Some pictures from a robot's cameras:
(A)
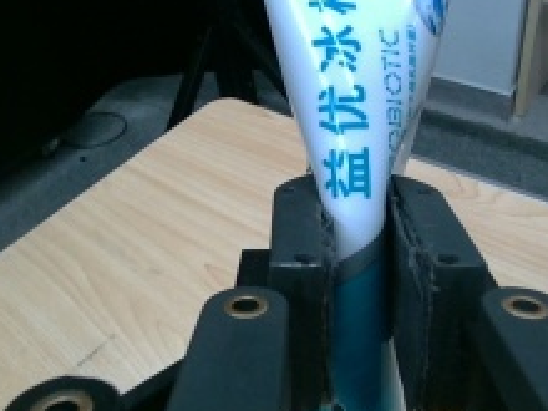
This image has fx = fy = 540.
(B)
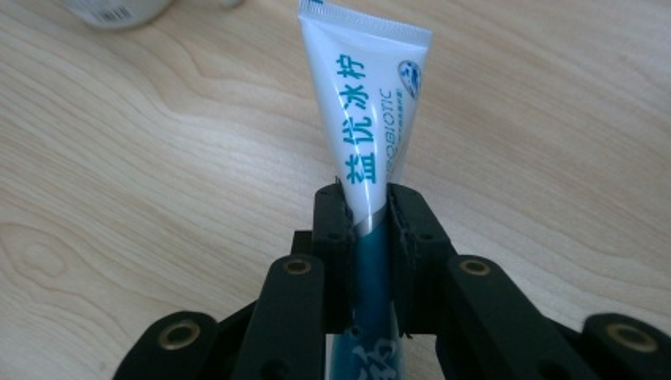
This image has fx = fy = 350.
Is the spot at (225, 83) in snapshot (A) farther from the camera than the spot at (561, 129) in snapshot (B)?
Yes
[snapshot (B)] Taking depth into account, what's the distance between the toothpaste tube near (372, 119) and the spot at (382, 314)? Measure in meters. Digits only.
0.05
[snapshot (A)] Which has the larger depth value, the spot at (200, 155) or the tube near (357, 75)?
spot at (200, 155)
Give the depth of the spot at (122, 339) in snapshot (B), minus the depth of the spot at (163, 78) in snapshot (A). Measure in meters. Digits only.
-1.84
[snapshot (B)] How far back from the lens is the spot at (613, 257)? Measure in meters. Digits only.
0.15
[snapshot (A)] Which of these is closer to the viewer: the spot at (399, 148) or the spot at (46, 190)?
spot at (399, 148)
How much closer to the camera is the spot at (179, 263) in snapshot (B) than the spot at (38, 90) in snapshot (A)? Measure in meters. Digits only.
1.35
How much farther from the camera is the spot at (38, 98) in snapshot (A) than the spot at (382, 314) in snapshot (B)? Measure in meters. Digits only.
1.44
